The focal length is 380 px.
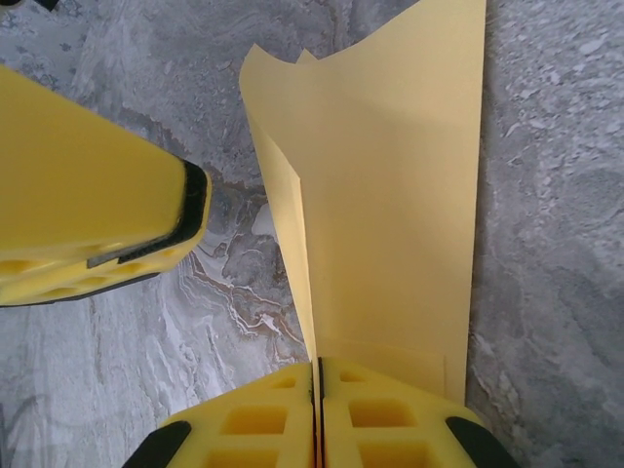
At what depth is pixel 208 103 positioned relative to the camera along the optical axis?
20.2 centimetres

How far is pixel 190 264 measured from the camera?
177mm

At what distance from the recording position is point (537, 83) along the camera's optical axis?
85 mm

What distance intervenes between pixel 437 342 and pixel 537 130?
0.05 metres

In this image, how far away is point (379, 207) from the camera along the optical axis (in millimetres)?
105

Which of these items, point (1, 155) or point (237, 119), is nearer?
point (1, 155)

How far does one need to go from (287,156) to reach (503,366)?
96mm

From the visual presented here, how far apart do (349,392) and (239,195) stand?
0.351 feet

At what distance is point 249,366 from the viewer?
133 millimetres

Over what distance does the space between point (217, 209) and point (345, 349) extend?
9.5 centimetres

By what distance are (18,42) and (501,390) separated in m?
0.70

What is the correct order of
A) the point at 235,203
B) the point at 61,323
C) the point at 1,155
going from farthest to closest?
the point at 61,323 > the point at 235,203 > the point at 1,155

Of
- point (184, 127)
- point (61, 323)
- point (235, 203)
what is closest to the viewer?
point (235, 203)

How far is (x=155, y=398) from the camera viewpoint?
0.17 meters

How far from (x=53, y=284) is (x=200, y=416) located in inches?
1.83

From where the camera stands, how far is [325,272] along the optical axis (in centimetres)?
11.4

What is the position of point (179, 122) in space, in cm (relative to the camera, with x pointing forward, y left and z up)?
(22.3, 7.8, 6.6)

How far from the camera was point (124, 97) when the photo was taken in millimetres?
318

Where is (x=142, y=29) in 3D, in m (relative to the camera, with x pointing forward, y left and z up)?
(0.325, 0.147, 0.177)

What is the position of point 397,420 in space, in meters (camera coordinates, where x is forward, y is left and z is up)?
(0.070, -0.016, -0.034)

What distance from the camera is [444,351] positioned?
0.282ft

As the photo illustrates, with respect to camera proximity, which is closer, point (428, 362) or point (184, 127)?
point (428, 362)

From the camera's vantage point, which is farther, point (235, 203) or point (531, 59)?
point (235, 203)
